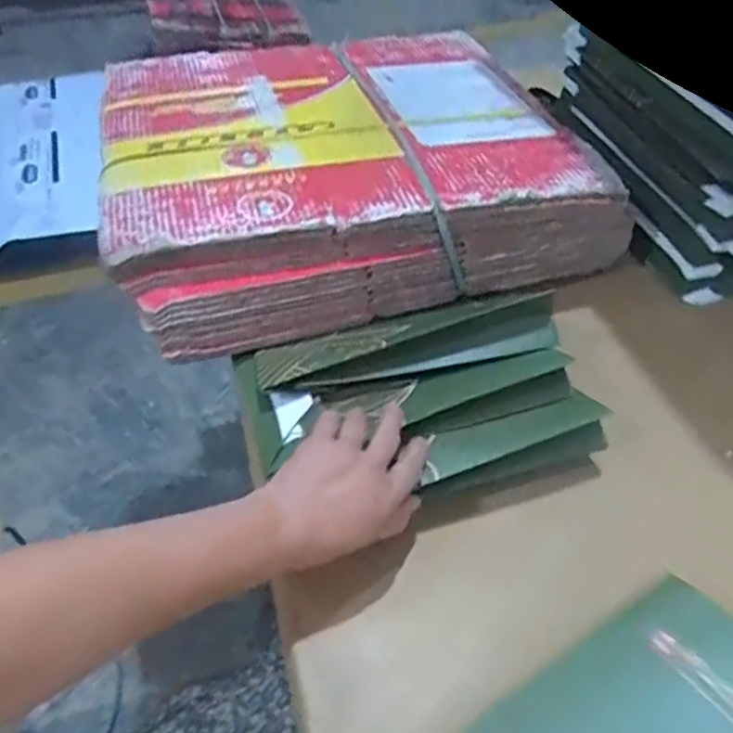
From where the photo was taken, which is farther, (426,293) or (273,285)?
(426,293)

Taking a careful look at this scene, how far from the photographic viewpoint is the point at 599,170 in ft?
2.203

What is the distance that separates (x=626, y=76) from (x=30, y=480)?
52.39 inches

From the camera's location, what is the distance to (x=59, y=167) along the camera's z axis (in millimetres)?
1922

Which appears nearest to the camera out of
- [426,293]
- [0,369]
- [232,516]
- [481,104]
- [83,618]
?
[83,618]

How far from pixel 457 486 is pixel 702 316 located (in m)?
0.361

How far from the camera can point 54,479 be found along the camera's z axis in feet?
4.712

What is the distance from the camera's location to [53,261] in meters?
1.752

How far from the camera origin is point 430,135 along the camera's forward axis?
71.4 cm

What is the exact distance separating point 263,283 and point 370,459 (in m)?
0.210

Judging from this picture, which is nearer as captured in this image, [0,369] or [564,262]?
[564,262]

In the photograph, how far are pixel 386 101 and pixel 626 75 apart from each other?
0.256 metres

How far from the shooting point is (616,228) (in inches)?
27.15

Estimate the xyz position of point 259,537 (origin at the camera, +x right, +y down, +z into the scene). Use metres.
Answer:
(-0.066, 0.105, 0.414)

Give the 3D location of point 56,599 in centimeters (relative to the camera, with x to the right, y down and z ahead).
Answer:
(-15.4, 11.6, 33.4)

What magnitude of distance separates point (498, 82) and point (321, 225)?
0.377 m

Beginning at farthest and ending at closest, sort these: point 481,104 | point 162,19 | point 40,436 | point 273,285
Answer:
point 162,19
point 40,436
point 481,104
point 273,285

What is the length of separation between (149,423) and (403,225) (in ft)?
3.510

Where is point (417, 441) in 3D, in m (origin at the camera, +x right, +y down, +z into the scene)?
(0.040, 0.058, 0.526)

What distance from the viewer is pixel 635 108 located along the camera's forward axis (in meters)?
0.698

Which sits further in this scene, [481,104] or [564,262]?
[481,104]

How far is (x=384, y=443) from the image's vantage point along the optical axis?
0.492 m

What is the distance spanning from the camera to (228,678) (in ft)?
3.647
